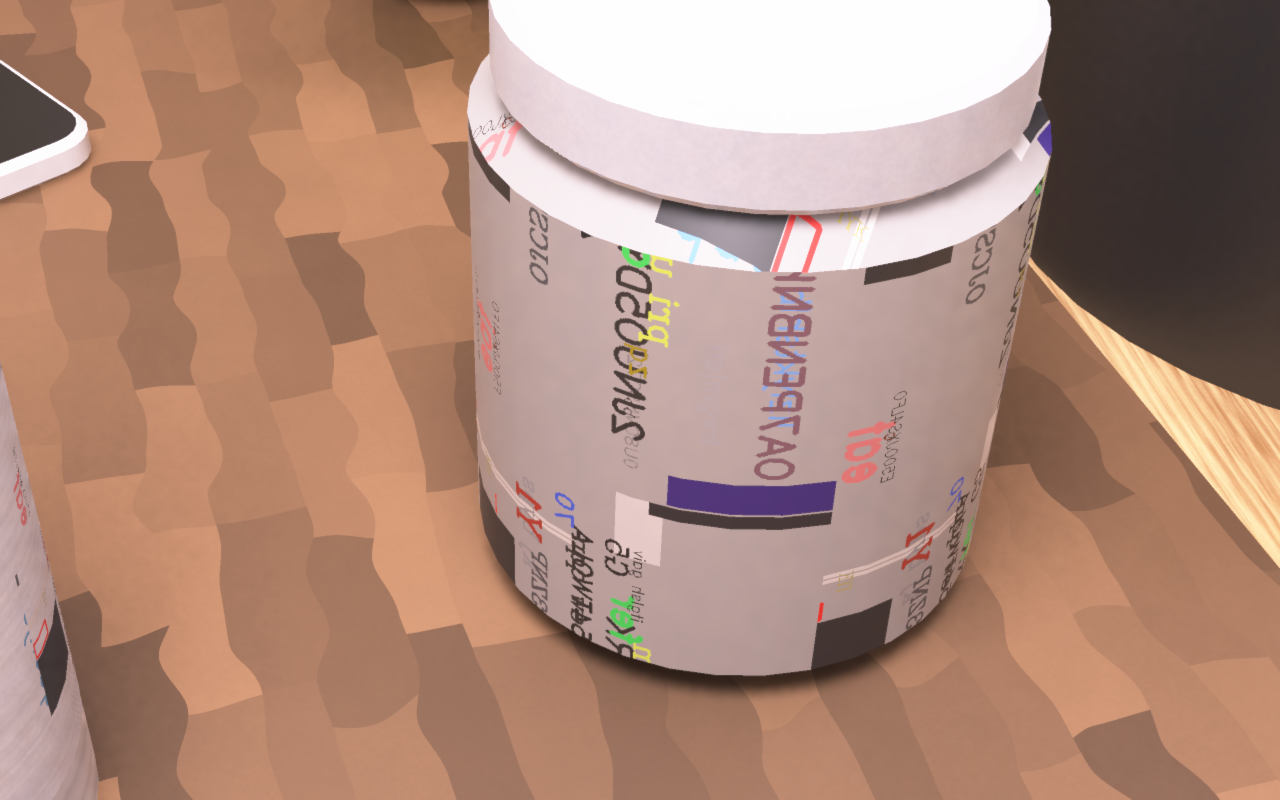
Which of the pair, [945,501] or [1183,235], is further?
[1183,235]

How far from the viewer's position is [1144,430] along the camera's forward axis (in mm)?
330

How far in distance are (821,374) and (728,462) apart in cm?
1.9

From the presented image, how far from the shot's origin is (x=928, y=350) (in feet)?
0.79

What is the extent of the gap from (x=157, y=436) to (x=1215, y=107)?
0.639 ft

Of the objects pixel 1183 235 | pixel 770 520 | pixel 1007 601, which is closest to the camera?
pixel 770 520

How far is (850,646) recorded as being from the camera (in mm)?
273

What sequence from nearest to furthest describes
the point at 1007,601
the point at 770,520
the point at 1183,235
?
the point at 770,520, the point at 1007,601, the point at 1183,235

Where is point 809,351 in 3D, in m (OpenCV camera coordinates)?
(0.022, -0.006, 0.233)

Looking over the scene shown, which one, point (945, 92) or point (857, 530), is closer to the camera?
point (945, 92)

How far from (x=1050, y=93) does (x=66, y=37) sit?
0.766ft

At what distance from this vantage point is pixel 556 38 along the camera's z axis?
0.23m

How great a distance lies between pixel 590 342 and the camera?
0.24 m

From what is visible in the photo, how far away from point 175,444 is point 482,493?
0.06 m

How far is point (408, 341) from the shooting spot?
343 millimetres

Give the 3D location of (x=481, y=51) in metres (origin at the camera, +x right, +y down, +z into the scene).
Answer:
(-0.038, -0.084, 0.433)

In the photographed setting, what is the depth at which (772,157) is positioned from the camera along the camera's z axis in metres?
0.22

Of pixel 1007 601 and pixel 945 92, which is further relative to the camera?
pixel 1007 601

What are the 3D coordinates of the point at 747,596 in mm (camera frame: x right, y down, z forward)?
(16, 29, 261)

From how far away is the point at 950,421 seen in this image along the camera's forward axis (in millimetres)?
254

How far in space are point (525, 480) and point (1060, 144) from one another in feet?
0.47

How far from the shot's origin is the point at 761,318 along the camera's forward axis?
22.9 centimetres
